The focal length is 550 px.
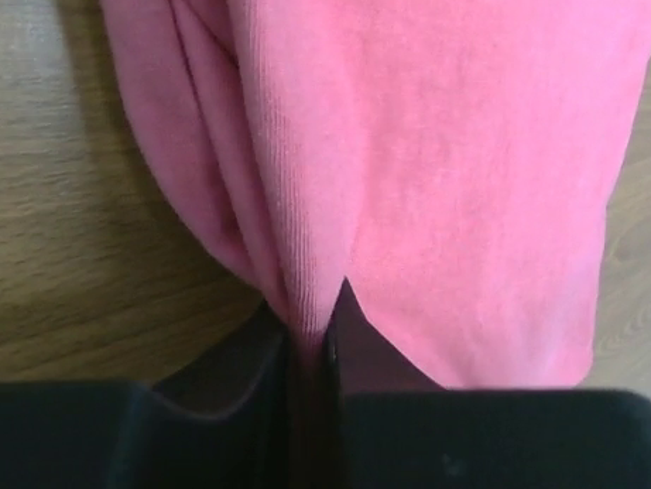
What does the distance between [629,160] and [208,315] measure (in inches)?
11.22

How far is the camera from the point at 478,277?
200 millimetres

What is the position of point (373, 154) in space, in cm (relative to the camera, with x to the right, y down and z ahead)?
(1.4, -2.6, 15.8)

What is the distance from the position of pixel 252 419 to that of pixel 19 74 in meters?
0.085

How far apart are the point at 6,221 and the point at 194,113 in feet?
0.146

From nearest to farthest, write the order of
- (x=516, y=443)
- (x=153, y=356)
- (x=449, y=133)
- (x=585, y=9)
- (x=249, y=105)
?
1. (x=516, y=443)
2. (x=249, y=105)
3. (x=153, y=356)
4. (x=449, y=133)
5. (x=585, y=9)

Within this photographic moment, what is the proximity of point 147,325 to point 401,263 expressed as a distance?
77 millimetres

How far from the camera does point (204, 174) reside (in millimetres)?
127

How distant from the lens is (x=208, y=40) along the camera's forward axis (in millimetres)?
119

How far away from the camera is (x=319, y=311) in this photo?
0.372ft

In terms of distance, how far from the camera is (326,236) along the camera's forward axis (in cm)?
11.9

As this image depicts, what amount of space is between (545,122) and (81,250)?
6.70 inches

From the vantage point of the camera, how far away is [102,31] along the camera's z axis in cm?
11.6

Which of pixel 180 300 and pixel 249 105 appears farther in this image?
pixel 180 300

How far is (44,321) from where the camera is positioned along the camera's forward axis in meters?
0.124

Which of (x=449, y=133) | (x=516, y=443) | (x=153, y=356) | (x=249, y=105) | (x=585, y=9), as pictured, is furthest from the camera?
(x=585, y=9)

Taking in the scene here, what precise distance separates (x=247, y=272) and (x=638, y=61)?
21.7cm

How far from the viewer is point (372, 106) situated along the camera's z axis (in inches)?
6.06

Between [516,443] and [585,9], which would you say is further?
[585,9]

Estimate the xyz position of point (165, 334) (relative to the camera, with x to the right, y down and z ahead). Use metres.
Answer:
(-0.041, 0.023, 0.145)

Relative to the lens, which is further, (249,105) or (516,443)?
(249,105)

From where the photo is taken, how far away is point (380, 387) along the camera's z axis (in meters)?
0.077

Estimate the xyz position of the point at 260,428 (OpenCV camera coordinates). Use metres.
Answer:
(-0.009, 0.025, 0.077)
